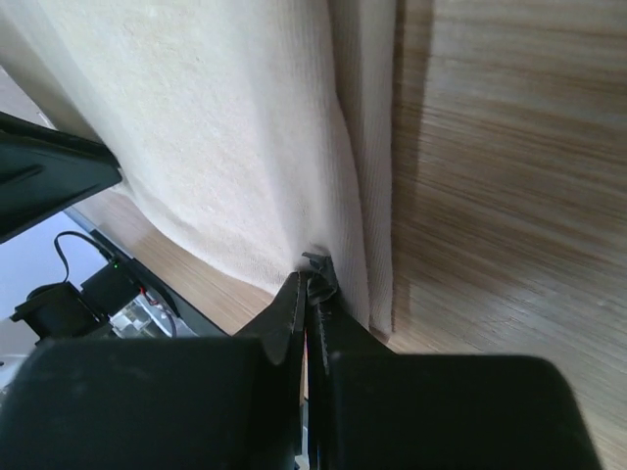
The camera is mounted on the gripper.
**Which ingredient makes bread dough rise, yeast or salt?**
Yeast

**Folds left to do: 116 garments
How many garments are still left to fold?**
There are 116 garments left to fold.

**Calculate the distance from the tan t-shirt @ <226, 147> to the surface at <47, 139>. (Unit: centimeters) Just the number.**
13.5

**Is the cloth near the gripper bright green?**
No, it's a pale beige.

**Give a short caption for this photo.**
Black gripper at a pale cloth

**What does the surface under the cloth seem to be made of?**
It seems to be made of wood or a wood-look laminate.

